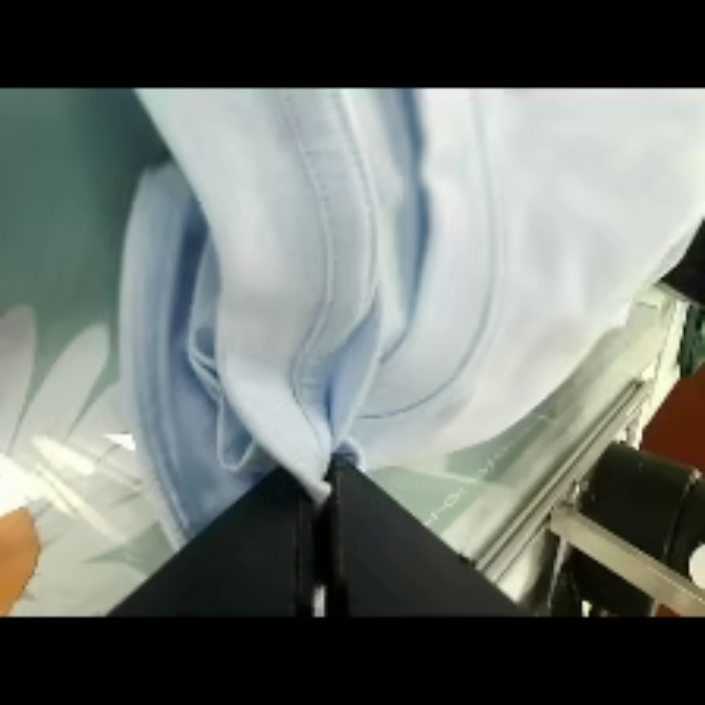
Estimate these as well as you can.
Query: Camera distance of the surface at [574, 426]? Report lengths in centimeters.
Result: That's 58.7 centimeters.
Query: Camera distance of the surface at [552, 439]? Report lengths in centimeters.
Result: That's 54.6 centimeters.
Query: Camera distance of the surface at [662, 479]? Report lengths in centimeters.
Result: That's 62.0 centimeters.
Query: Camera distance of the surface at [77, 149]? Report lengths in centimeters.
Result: That's 15.8 centimeters.
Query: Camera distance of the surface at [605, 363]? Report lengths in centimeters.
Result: That's 60.8 centimeters.
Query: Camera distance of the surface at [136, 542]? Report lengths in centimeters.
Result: That's 21.1 centimeters.
